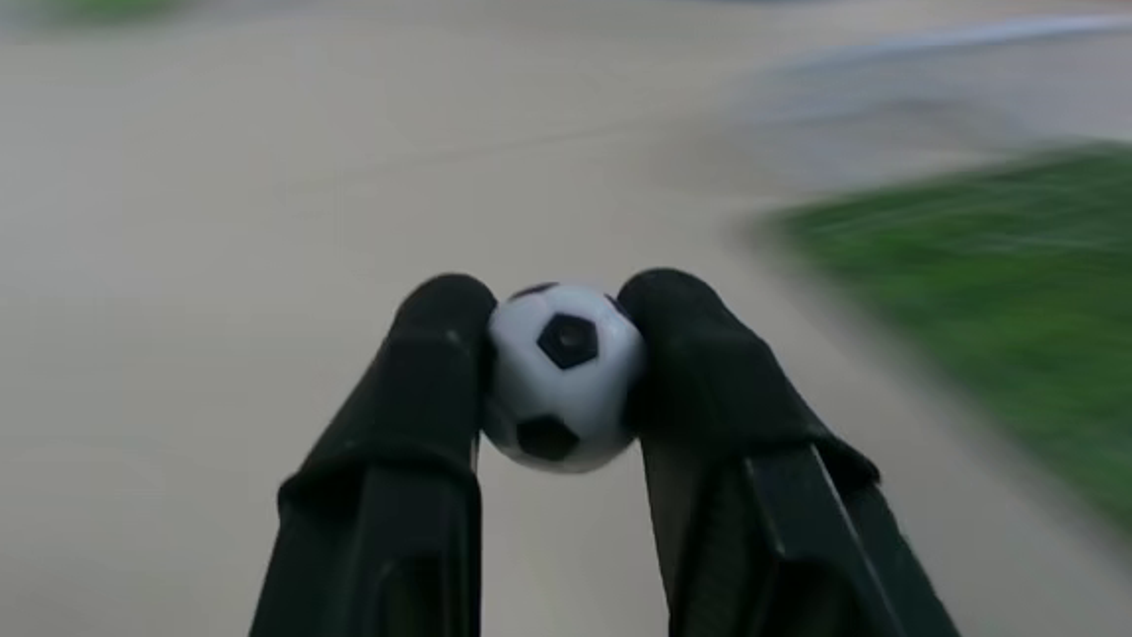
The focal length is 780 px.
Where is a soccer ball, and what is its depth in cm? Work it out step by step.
Location: (568, 346)
Edge pixels: (559, 470), (570, 285)
Span in the image = sqrt((570 - 559)**2 + (470 - 285)**2) = 185 px
Real span ~ 2.0 cm
Distance from the camera = focal length * real span / span in the image = 780 * 2.0 / 185 = 8.4 cm
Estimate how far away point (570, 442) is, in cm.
8.0
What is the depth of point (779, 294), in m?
0.231
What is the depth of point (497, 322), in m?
0.085
